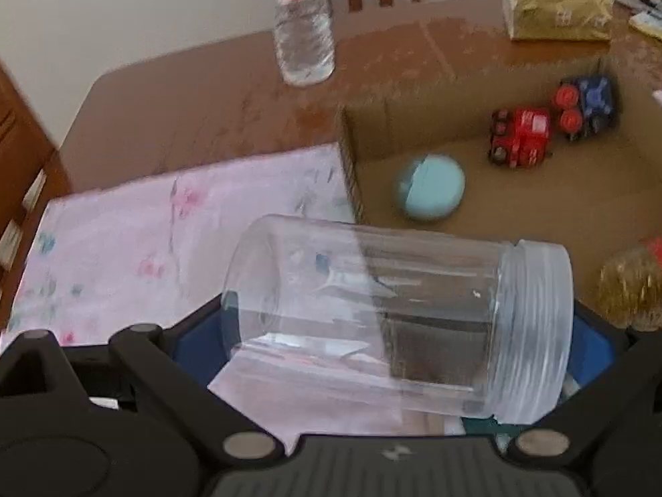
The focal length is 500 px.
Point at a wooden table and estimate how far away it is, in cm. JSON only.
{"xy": [188, 86], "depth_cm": 57.9}
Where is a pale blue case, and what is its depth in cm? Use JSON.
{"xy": [430, 187], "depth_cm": 36.2}
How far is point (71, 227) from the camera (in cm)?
40.4
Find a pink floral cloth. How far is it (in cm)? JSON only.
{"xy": [134, 240], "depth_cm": 38.8}
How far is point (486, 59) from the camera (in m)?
0.562
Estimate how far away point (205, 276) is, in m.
0.355
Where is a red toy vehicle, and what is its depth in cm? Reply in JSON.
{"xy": [521, 136], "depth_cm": 39.2}
